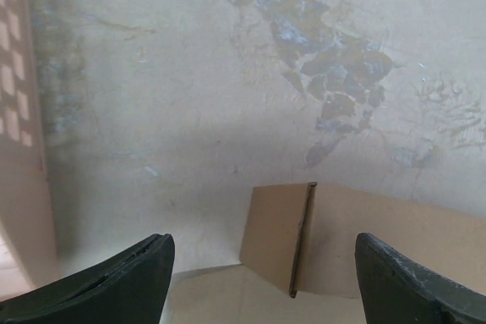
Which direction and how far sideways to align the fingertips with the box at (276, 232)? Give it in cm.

For the box at (276, 232): 0.5 cm right.

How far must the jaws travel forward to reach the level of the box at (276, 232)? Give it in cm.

2.5 cm or so.

